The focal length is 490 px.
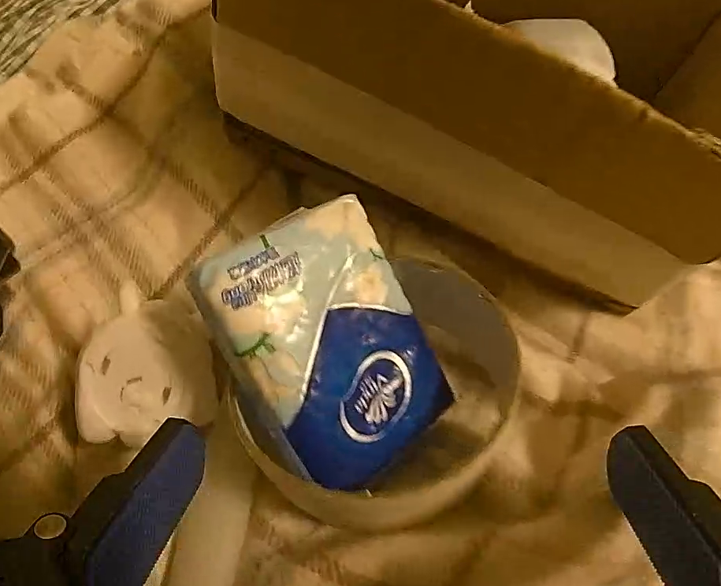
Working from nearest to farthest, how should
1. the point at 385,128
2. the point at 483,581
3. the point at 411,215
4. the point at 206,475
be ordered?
1. the point at 483,581
2. the point at 206,475
3. the point at 385,128
4. the point at 411,215

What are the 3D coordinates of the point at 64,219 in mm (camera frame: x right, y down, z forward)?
(-136, -32, 191)

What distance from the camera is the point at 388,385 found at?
0.431ft

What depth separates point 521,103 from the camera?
0.427 feet

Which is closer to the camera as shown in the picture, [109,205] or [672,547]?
[672,547]

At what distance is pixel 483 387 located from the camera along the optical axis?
0.563 ft

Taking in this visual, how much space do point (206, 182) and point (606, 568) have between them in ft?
0.69

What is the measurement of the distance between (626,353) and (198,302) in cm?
16.7

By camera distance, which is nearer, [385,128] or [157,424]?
[157,424]

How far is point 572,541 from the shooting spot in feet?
0.33

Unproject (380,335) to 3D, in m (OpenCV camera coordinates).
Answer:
(0.005, 0.011, 0.131)

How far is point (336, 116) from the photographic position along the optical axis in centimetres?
16.9

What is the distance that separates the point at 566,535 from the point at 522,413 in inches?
2.45

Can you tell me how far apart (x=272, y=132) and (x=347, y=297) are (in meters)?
0.10

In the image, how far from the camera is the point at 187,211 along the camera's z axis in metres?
0.21

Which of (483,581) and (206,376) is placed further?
(206,376)

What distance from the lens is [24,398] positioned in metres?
0.14

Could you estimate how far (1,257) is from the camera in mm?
107

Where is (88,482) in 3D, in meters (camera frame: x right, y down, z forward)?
(-0.101, 0.069, 0.149)

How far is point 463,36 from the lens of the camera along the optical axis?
0.395ft

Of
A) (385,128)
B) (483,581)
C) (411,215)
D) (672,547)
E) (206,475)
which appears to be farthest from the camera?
(411,215)

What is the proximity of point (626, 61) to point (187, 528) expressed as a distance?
33.8 cm

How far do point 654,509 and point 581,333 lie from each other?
12.3 cm
